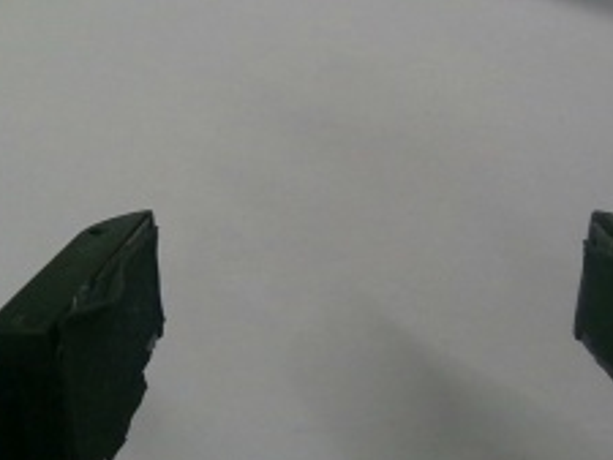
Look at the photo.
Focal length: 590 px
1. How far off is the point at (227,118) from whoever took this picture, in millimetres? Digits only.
182
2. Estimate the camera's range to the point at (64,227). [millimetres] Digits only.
163
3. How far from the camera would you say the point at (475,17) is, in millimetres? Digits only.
203
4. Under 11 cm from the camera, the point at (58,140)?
no
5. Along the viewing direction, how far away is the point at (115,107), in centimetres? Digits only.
18.7
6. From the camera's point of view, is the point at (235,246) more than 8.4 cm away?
yes
